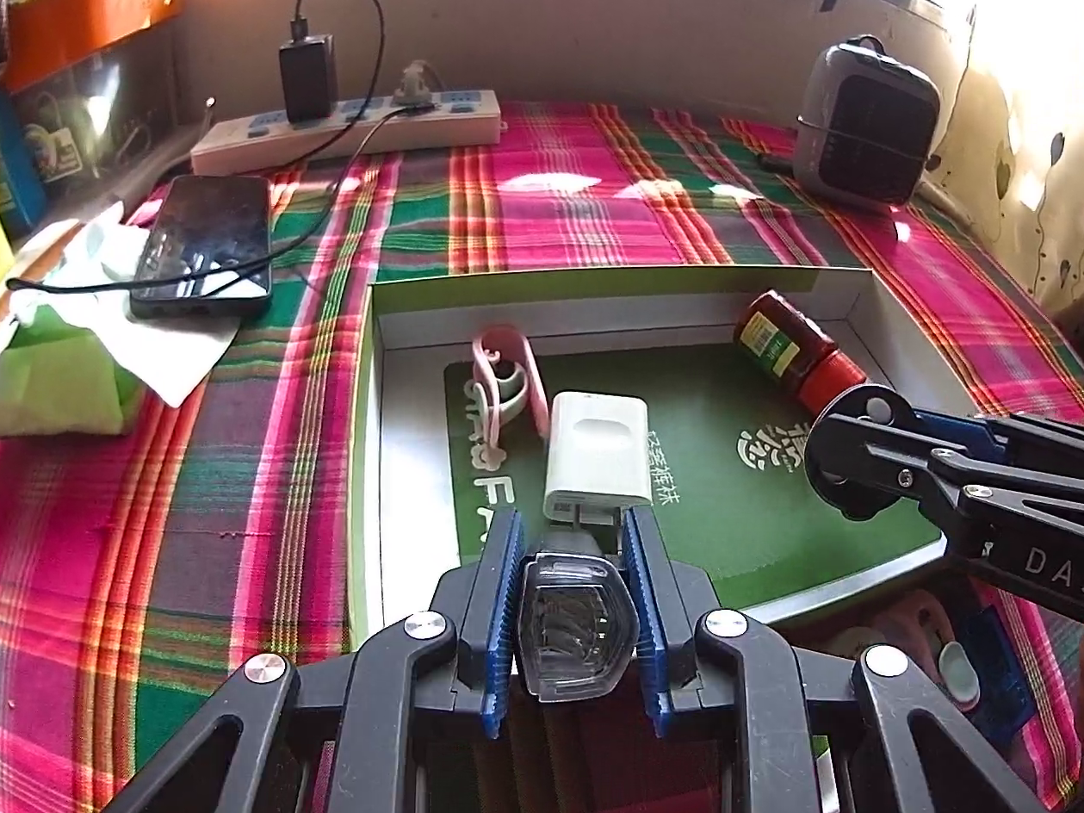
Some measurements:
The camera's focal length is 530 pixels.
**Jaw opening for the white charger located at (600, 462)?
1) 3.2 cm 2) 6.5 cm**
1

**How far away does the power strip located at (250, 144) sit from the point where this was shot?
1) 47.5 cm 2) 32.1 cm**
2

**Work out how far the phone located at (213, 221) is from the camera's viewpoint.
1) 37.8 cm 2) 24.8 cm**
2

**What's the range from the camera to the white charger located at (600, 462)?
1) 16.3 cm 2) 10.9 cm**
1

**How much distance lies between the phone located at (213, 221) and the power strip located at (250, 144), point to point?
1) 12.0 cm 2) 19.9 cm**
1

